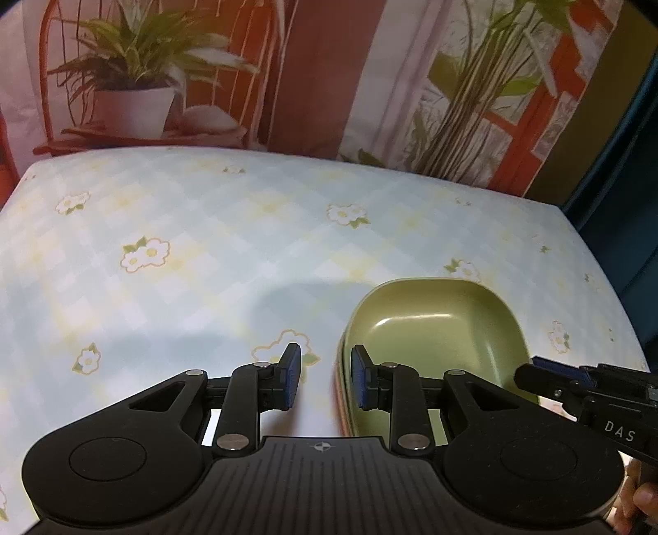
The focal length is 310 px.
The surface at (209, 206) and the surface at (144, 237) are 3 inches apart.
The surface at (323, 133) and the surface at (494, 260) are 11 inches apart.
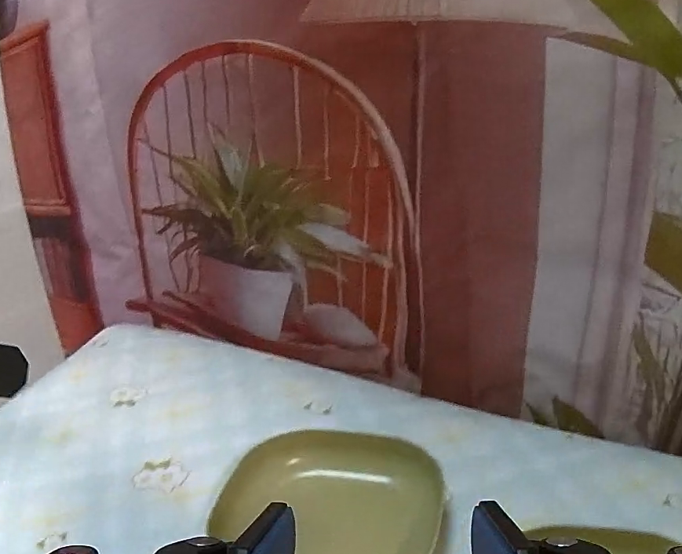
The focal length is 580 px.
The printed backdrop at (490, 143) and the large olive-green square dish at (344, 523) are 13 inches apart.
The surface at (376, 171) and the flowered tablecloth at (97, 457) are 14 inches apart.
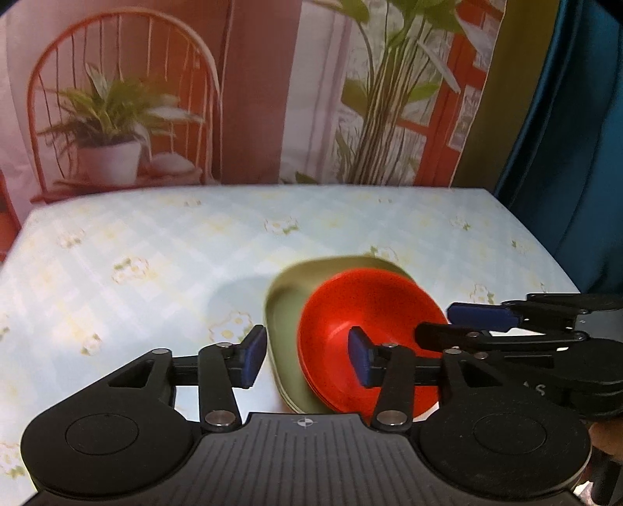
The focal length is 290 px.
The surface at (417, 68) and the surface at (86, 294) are 23 inches apart.
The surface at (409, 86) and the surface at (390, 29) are 4 inches apart.
